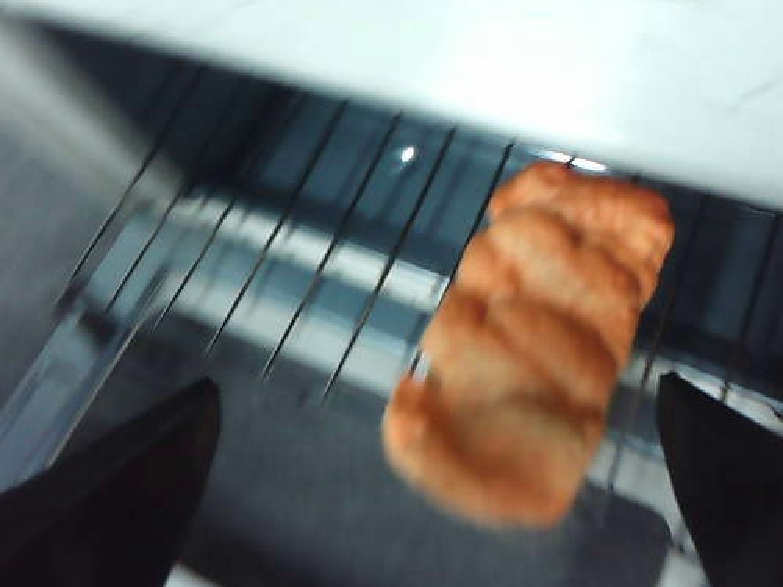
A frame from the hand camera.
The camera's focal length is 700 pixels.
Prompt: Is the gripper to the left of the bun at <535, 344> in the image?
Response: Yes

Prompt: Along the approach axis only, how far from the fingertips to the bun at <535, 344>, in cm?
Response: 5.2

